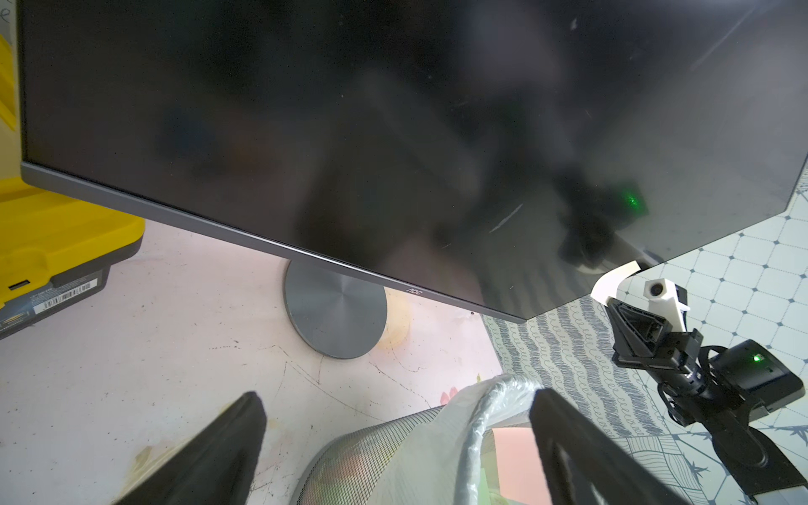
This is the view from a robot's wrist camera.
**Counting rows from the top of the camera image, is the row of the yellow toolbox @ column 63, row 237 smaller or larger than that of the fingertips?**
smaller

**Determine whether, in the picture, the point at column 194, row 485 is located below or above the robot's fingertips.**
below

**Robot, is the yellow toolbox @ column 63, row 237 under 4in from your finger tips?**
no

